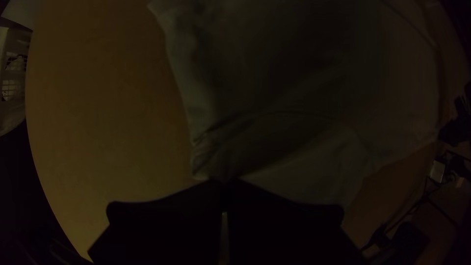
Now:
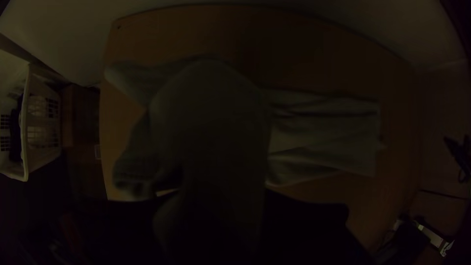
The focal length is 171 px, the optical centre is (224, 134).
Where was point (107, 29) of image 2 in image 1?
out of view
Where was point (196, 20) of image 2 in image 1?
out of view
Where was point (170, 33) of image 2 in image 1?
out of view
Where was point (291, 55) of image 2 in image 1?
out of view
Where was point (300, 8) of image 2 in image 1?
out of view
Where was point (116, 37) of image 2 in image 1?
out of view
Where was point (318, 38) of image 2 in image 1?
out of view
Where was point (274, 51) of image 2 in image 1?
out of view
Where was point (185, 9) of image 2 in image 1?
out of view
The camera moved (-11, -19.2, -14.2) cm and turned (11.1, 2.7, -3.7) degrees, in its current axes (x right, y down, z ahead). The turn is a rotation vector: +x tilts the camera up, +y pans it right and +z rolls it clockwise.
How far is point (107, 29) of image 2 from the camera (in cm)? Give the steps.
Match in image 1: out of view, so can't triangulate
Depth by eye: about 29.2 cm
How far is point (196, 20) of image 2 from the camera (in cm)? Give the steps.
Match in image 1: out of view, so can't triangulate
Depth by eye: about 28.8 cm
